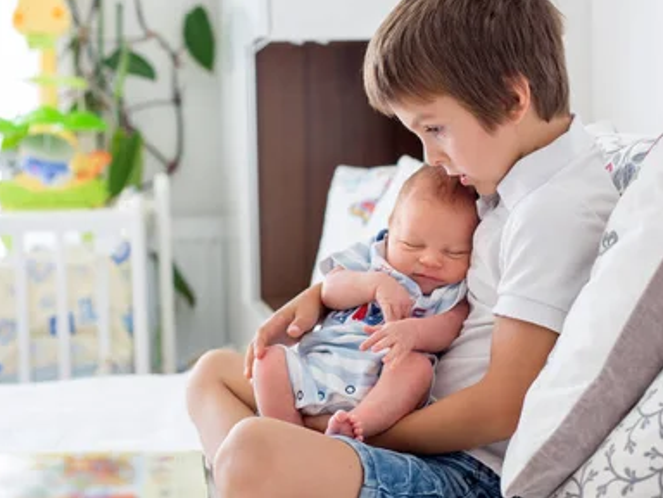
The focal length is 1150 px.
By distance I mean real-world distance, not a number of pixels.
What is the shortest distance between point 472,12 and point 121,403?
816 millimetres

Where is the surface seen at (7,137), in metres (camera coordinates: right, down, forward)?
(-0.78, -0.27, 2.74)

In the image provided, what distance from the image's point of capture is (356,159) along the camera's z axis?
8.58 ft

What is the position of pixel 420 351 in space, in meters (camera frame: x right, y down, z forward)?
(0.09, 0.11, 1.23)

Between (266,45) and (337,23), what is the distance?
37 centimetres

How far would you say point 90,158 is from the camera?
112 inches

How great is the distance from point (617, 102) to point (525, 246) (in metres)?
0.95

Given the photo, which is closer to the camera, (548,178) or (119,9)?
(548,178)

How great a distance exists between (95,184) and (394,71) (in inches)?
70.8

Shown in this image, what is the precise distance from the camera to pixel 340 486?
107cm

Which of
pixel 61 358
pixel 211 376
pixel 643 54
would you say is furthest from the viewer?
pixel 61 358

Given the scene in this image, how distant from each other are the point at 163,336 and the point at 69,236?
37cm

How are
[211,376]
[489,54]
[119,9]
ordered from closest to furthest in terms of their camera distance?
1. [489,54]
2. [211,376]
3. [119,9]

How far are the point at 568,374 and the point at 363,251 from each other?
48 cm

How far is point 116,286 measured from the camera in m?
2.55

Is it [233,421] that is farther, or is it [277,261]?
[277,261]

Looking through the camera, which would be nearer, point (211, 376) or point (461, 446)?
point (461, 446)

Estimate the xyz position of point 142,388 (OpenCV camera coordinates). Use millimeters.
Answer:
(-285, 210, 1732)

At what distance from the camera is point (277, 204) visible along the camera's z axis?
8.49ft

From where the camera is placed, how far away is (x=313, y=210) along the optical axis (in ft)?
8.55

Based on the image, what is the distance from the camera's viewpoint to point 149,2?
3.15 meters

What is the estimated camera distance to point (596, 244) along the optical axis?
1.11 meters

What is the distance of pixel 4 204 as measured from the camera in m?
2.77
